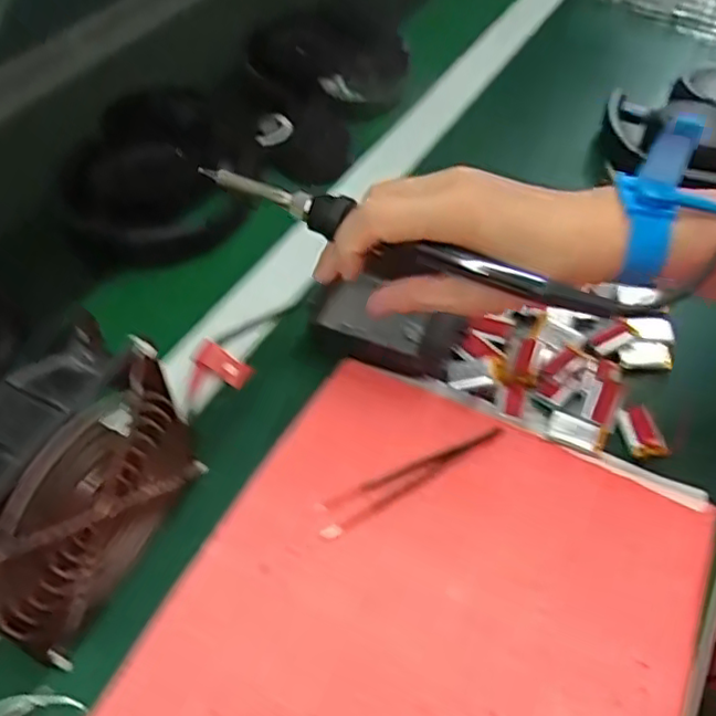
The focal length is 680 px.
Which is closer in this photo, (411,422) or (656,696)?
(656,696)

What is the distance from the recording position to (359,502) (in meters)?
0.36

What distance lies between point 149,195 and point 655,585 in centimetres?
42.2

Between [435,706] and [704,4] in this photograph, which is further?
[704,4]

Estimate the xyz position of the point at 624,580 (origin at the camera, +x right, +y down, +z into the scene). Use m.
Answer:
(0.135, 0.112, 0.343)

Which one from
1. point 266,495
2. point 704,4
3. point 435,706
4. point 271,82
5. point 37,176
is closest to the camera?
point 435,706

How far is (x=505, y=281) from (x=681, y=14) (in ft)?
2.12

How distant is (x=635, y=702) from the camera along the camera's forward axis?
0.31 m

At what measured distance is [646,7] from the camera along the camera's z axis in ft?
2.54

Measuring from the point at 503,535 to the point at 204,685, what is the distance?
0.537ft

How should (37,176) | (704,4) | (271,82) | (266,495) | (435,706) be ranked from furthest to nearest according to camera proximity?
(704,4), (271,82), (37,176), (266,495), (435,706)

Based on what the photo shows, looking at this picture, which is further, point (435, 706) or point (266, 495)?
point (266, 495)

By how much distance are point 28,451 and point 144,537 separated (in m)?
0.10

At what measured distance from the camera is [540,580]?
344mm

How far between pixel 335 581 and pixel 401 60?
53.0 centimetres

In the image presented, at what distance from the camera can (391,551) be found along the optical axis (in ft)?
1.14

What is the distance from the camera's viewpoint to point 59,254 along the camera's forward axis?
0.50 meters

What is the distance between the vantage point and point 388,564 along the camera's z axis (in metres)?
0.34

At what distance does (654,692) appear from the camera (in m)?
0.31

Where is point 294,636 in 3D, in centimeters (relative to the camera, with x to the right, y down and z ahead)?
(-3.0, 13.2, 32.3)

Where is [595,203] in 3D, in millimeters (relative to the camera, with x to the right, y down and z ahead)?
(117, -76, 337)

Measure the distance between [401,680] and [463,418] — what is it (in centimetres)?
14.8

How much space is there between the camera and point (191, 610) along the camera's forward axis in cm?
33.0
